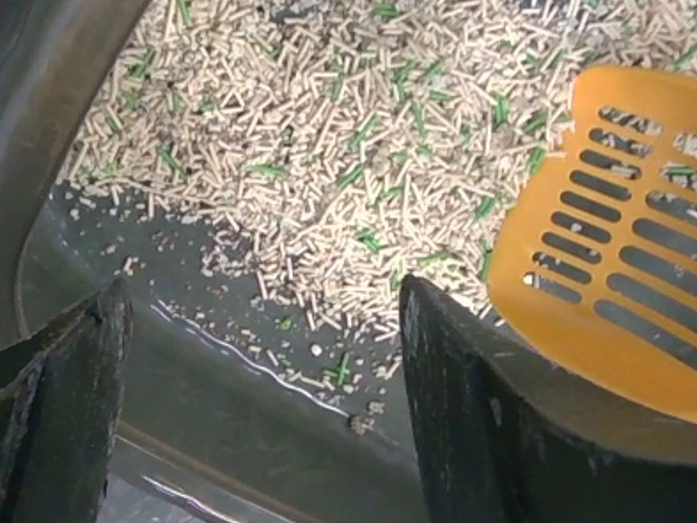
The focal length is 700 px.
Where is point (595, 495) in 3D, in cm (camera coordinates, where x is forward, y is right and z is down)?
(6.6, 2.2, 2.1)

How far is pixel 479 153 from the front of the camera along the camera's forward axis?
0.264 metres

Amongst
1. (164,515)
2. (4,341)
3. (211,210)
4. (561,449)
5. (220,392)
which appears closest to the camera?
(561,449)

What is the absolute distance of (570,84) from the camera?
26.6cm

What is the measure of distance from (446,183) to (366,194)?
3.1 cm

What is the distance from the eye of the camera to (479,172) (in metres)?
0.267

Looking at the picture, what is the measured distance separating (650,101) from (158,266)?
19.5cm

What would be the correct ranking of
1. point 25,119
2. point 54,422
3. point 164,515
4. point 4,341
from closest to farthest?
1. point 54,422
2. point 25,119
3. point 4,341
4. point 164,515

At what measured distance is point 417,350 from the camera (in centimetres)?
13.6

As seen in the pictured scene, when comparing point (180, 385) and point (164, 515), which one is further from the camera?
point (164, 515)

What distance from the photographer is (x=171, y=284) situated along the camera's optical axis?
257 millimetres

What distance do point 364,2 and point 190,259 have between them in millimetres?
112

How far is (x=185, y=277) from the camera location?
0.846ft

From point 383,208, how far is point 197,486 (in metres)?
0.125

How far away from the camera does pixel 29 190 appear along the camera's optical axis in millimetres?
130

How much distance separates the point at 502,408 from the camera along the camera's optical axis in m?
0.090

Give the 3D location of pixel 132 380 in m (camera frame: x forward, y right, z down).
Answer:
(0.233, -0.074, 0.040)

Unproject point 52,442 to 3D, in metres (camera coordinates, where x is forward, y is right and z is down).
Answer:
(0.096, -0.042, 0.026)

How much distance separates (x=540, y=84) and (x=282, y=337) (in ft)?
0.449

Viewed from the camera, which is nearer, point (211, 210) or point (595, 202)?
point (211, 210)

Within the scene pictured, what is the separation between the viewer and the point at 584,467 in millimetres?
68

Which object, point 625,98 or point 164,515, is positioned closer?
point 625,98

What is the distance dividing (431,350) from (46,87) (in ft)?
0.279
